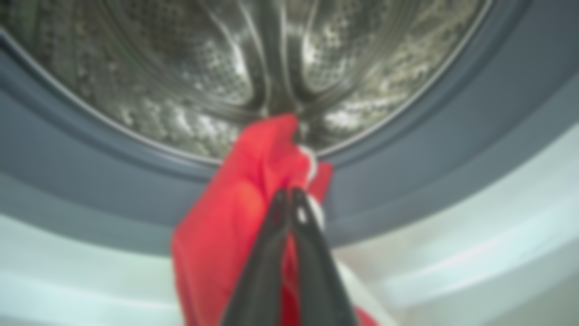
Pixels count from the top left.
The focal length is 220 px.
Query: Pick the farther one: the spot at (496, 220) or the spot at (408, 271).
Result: spot at (408, 271)
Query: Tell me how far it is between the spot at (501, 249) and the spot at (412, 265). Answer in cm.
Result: 5.5
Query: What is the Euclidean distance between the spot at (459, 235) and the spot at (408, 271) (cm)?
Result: 4.1
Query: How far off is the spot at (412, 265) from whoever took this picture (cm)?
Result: 14.2
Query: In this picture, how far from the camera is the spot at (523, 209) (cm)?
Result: 11.5
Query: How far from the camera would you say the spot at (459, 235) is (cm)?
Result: 12.8
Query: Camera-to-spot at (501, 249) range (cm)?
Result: 13.3
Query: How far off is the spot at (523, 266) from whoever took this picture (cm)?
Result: 13.2
